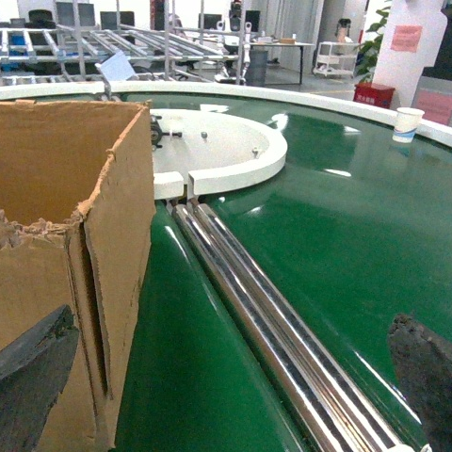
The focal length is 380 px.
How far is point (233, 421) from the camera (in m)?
0.324
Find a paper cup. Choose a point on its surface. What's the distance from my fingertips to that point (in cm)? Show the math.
Where the fingertips would meet: at (231, 319), depth ≈ 10.1 cm
Paper cup: at (407, 123), depth ≈ 106.6 cm
Ahead = object depth - fingertip depth = 106.6 - 10.1 = 96.5 cm
Right of the fingertips ≈ 58.3 cm
Down from the fingertips ≈ -33.6 cm
Total distance = √(ahead² + right² + down²) = √(96.5² + 58.3² + (-33.6)²) = 117.6 cm
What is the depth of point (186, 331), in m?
0.415
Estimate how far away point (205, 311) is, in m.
0.447
